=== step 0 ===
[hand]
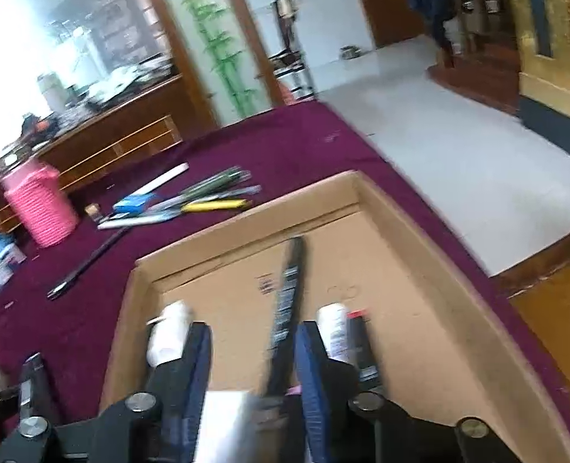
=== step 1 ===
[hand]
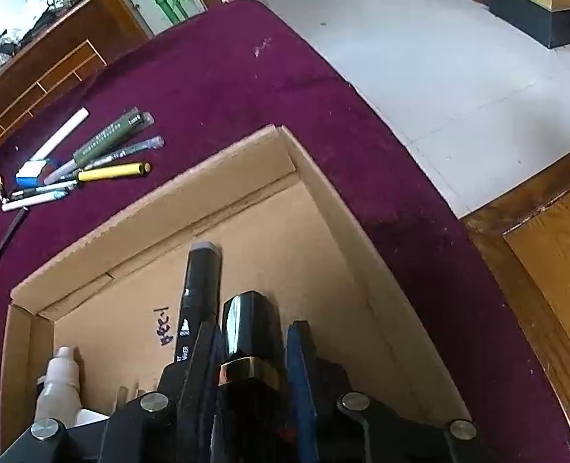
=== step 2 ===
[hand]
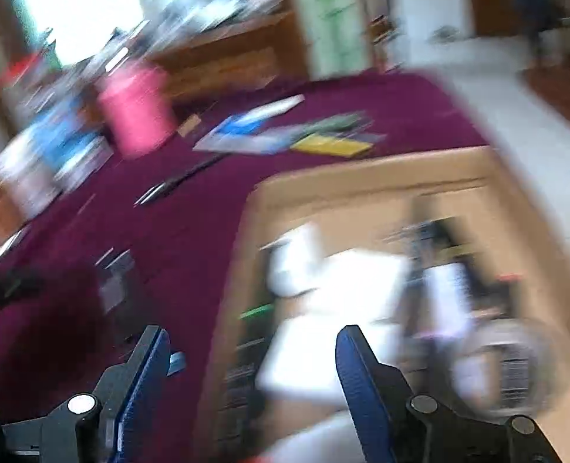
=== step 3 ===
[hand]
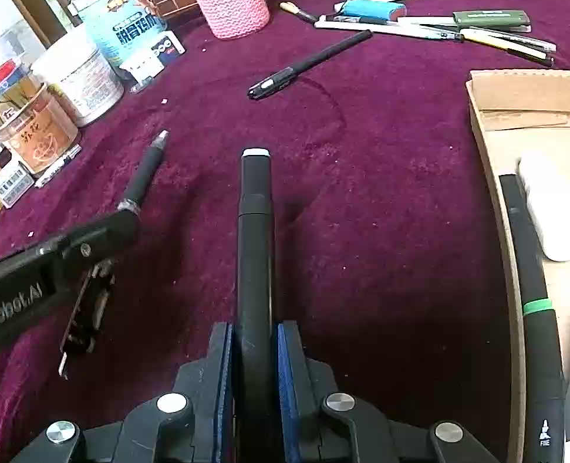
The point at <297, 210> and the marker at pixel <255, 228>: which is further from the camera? the point at <297, 210>
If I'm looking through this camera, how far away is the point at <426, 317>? 5.5 in
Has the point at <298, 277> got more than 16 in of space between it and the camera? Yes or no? no
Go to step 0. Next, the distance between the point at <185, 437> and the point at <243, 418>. 3.7 in
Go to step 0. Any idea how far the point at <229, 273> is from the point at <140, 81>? 42.1 in
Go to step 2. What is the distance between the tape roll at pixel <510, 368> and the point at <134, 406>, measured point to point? 6.7 in
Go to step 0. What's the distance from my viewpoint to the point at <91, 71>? 44.1 in
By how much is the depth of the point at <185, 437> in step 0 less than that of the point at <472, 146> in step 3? 4.7 in
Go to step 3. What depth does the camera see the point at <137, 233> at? 6.4 in
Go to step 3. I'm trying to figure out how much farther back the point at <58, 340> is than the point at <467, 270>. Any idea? 1.6 in
